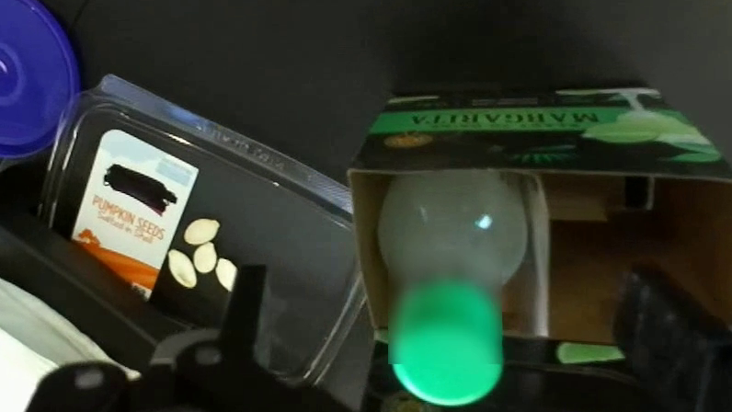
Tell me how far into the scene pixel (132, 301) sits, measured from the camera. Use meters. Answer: 0.352
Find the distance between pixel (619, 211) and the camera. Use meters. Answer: 0.304
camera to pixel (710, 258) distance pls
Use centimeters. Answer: 22.9
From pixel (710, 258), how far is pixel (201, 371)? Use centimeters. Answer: 18.4
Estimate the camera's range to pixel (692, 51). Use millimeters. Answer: 285
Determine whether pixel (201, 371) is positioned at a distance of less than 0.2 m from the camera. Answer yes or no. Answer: Yes
